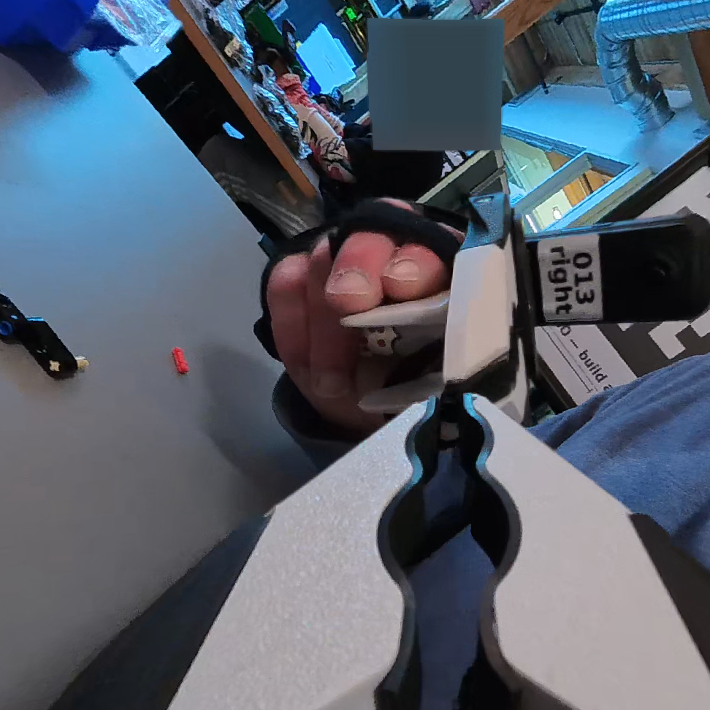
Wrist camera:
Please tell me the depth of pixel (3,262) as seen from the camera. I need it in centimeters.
26.0 centimeters

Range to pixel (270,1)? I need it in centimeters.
282.7 centimeters

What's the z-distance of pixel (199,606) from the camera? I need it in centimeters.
7.8 centimeters

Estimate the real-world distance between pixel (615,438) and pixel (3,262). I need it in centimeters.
30.6 centimeters

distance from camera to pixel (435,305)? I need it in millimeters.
192 millimeters

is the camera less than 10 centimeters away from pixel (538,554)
yes

